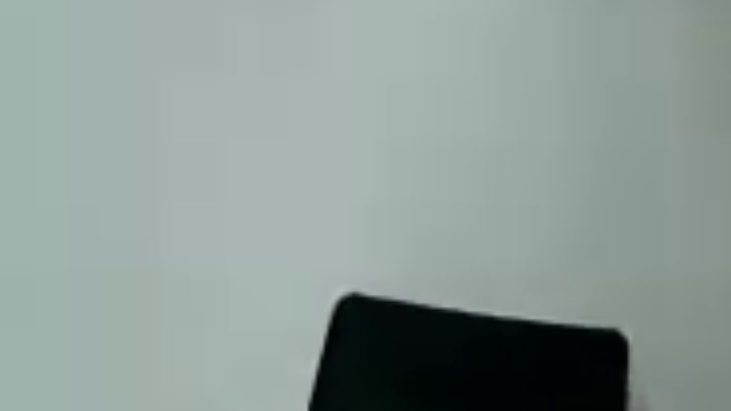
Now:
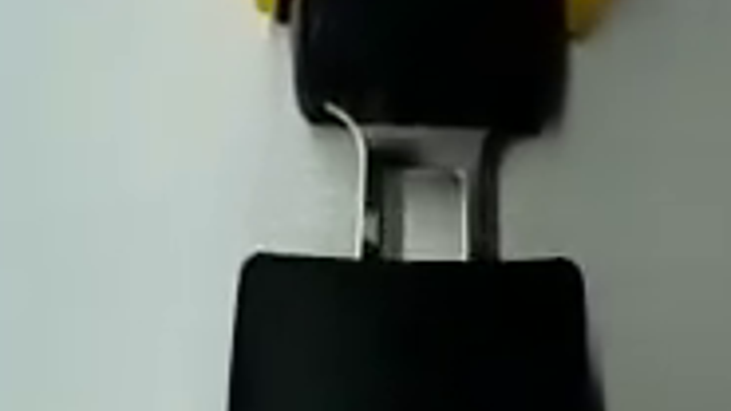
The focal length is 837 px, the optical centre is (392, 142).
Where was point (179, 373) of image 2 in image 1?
[281, 389]
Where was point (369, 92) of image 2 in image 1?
moved
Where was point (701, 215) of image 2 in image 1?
out of view
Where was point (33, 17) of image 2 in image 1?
[209, 58]
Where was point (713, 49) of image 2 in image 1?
out of view
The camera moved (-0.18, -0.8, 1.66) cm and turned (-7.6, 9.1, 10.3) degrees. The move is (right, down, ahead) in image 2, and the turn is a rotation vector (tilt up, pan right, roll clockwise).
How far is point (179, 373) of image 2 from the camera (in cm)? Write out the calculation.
Match in image 1: (281, 389)
Lens distortion: too large to triangulate
Estimated depth ≈ 13.8 cm
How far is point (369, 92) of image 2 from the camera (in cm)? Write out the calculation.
Match in image 1: it moved, so can't triangulate
Estimated depth ≈ 15.2 cm
